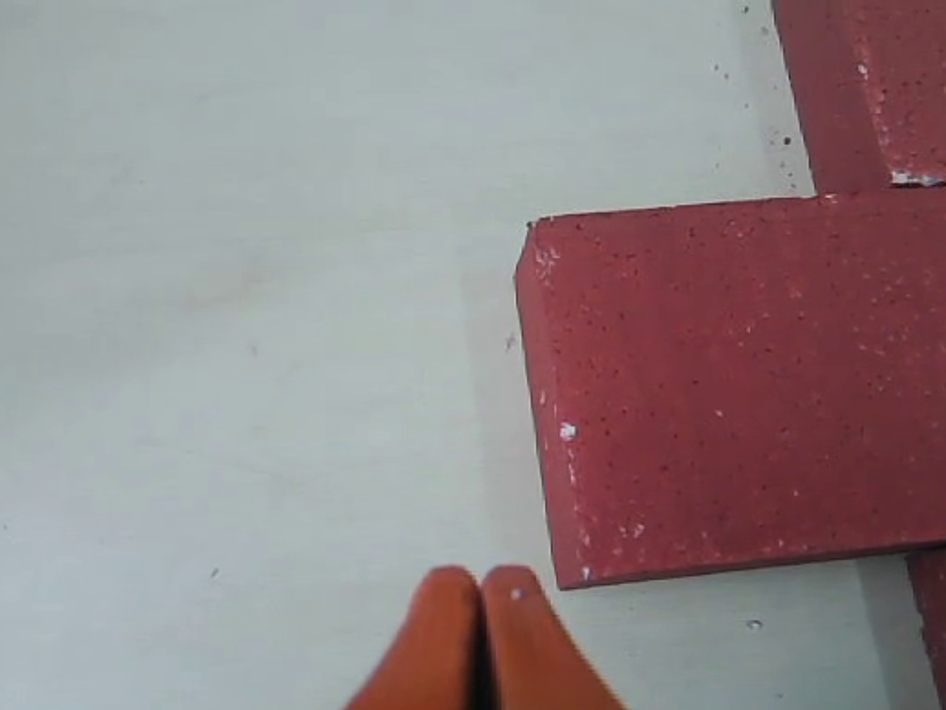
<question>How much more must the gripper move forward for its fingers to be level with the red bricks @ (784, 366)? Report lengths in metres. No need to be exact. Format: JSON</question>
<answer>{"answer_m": 0.17}</answer>
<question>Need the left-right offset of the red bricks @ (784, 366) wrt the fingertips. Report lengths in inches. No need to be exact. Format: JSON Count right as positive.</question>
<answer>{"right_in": 4}</answer>
